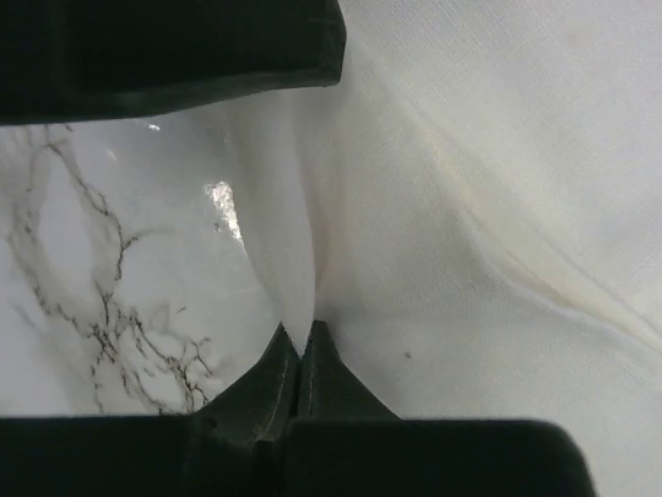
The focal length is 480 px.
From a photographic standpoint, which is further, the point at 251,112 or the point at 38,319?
the point at 38,319

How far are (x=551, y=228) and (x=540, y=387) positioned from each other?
50mm

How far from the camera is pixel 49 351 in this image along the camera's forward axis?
0.17 meters

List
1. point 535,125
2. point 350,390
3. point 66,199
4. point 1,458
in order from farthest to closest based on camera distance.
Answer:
point 66,199, point 535,125, point 350,390, point 1,458

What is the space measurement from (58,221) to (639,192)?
7.17 inches

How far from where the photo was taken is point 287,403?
3.38 inches

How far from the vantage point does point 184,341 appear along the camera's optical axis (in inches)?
6.43

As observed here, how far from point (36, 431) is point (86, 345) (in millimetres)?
152

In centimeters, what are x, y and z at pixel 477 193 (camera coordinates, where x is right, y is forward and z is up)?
(4.3, 14.4, 1.6)

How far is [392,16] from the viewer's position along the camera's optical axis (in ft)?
0.45

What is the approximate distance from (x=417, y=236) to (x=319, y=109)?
4.8 centimetres

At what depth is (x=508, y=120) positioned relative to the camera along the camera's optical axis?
5.48 inches

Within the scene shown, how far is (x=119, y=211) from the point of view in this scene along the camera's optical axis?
0.16m

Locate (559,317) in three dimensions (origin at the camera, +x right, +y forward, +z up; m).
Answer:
(0.070, 0.146, -0.021)

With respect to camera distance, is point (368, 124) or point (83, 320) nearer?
point (368, 124)

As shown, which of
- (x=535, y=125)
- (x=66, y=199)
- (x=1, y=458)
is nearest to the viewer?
(x=1, y=458)

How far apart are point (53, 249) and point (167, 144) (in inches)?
2.21

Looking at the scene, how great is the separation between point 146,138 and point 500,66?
109 mm

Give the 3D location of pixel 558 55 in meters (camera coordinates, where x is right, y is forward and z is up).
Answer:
(0.063, 0.135, 0.053)

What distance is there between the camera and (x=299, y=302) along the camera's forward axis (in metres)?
0.16

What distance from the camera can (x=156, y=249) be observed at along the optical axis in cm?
15.9

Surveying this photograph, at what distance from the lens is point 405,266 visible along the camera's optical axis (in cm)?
15.0

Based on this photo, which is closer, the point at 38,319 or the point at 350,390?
the point at 350,390
